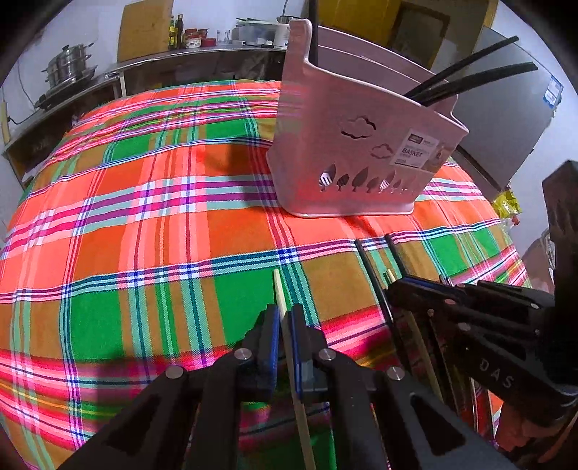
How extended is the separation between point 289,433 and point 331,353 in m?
0.061

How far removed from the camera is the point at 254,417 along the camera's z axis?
0.304 ft

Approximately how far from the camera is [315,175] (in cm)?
14.5

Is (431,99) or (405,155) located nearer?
(431,99)

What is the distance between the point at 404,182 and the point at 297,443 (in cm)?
20.7

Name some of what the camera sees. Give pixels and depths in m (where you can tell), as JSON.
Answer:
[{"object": "pale wooden chopstick", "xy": [278, 289], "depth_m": 0.130}, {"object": "round table", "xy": [144, 216], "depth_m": 0.139}, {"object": "grey fridge", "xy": [506, 119]}, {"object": "pink divided chopstick basket", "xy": [361, 152], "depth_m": 0.132}]

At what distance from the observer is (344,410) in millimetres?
52

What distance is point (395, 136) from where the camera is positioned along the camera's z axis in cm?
12.0

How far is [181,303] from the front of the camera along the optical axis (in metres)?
0.117

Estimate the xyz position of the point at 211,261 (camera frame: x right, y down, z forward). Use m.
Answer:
(-0.047, 0.005, 0.134)

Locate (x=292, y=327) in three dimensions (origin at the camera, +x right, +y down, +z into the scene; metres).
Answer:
(0.003, 0.034, 0.099)

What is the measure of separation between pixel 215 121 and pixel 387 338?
0.272m

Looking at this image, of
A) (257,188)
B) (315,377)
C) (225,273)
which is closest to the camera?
(315,377)

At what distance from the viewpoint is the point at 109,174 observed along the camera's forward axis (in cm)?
15.3

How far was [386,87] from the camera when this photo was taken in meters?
0.124

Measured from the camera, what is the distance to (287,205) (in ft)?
0.555

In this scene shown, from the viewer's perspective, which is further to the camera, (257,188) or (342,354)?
(257,188)

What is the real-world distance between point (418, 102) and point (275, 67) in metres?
1.657
